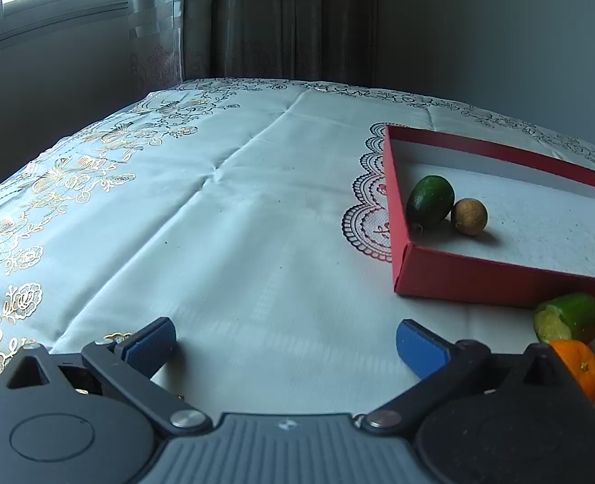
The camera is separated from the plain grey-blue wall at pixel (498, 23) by 806mm.
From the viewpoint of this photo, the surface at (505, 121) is 497mm away.
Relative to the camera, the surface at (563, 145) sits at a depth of 443mm.
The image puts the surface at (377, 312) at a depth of 164mm.
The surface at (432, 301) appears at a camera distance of 169mm.
